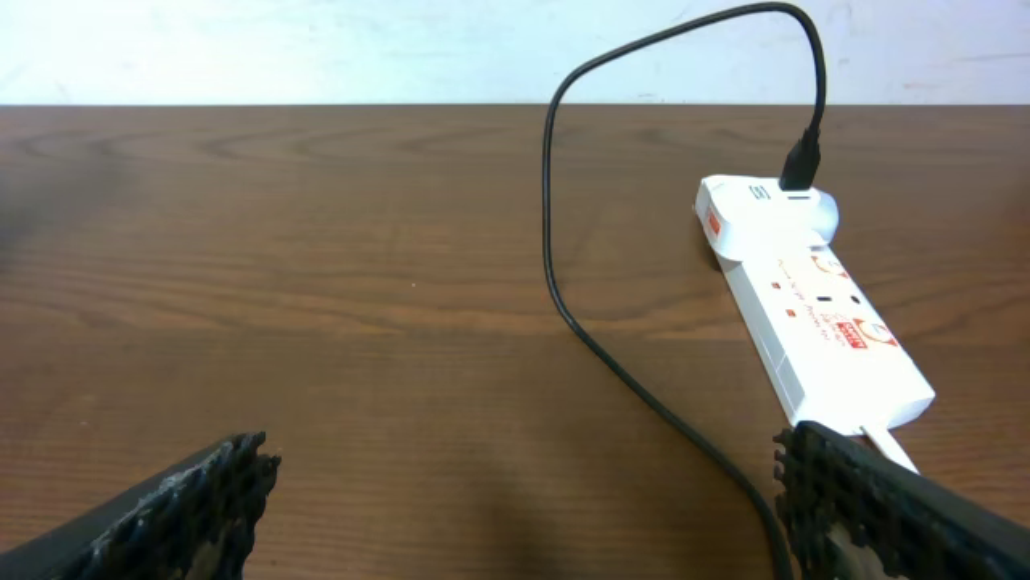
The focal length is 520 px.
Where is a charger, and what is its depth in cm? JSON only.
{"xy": [848, 384], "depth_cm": 23.4}
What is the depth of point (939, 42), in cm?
51.8
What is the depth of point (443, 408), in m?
0.261
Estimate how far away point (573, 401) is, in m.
0.262
